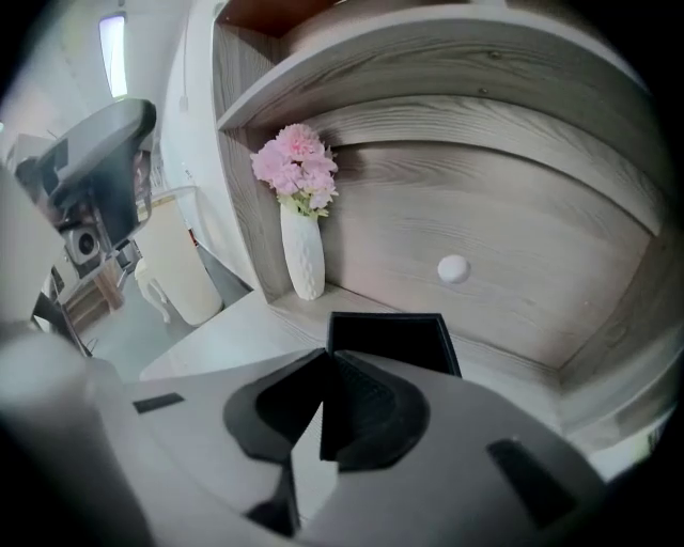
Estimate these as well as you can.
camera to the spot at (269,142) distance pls about 181 mm
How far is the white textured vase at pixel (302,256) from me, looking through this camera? about 286 mm
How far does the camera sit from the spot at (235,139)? about 180 mm
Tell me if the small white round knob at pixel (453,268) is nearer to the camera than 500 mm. yes
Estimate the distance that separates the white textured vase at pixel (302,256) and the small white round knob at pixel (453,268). about 249 mm
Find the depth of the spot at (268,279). about 323 mm
